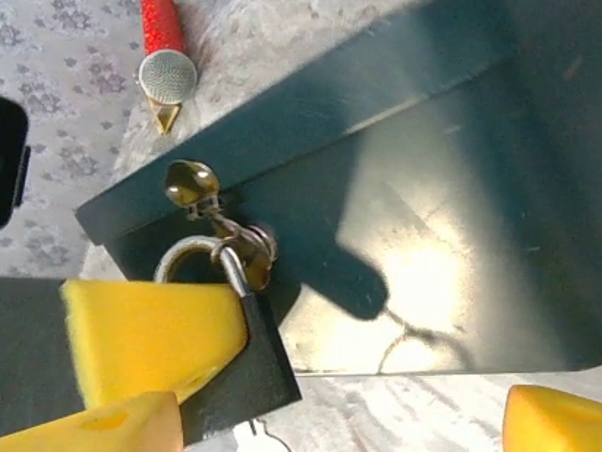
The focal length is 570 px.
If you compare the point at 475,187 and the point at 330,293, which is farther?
the point at 330,293

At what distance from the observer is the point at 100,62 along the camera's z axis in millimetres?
739

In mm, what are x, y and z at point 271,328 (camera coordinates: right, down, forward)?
(-7, 25, 142)

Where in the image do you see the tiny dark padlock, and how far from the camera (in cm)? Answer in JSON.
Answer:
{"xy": [236, 375], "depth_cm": 14.0}

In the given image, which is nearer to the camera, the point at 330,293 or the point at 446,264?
the point at 446,264

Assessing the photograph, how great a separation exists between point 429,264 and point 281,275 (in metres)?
0.048

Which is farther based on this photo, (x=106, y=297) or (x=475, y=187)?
(x=106, y=297)

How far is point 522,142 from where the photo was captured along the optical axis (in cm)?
9.3

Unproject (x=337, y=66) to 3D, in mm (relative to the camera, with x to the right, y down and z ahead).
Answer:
(7, -29, 102)

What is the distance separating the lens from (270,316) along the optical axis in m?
0.143

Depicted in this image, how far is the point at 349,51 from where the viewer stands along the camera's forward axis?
9.9cm

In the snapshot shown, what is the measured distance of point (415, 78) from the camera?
9.4 centimetres

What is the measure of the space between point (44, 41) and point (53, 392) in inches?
26.92

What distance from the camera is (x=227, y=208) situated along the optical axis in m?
0.150

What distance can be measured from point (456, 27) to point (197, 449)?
334 mm

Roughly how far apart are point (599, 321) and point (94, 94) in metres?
0.732

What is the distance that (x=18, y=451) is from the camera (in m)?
0.076

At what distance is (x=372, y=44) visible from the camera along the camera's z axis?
96 mm
